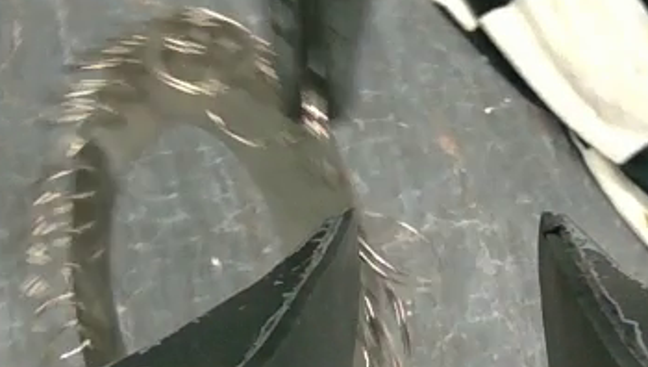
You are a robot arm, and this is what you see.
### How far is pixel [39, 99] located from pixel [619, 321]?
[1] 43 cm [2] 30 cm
1

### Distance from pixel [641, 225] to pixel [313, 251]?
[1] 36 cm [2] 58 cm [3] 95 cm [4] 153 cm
2

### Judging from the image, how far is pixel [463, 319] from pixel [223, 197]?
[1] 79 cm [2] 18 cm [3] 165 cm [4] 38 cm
2

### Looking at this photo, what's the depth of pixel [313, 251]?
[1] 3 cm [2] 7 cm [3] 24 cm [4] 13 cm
4

